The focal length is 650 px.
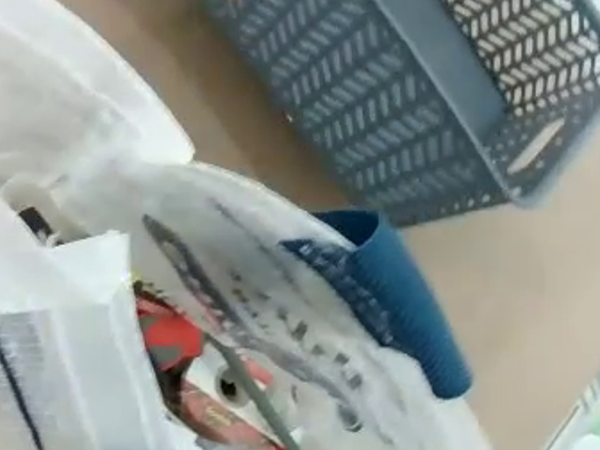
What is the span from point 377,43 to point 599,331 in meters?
0.492

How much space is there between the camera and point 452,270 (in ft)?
1.774

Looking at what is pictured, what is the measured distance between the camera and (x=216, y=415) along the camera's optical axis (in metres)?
0.340

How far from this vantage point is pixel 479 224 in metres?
0.569

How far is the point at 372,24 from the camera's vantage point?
316mm

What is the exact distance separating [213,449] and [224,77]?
0.806ft

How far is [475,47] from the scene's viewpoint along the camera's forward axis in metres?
0.538

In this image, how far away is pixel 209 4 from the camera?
0.414 meters

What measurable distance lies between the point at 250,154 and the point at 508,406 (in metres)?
0.331

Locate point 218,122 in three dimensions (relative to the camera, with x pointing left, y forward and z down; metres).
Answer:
(0.053, 0.433, -0.070)

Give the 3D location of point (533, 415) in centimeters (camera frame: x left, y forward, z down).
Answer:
(-23.0, 58.4, 17.5)

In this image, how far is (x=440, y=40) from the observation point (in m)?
0.529

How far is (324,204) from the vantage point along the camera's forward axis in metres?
0.471

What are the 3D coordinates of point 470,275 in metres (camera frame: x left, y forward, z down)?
(-0.149, 0.553, 0.041)

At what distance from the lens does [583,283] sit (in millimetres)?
654

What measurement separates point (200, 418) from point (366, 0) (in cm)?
23.4
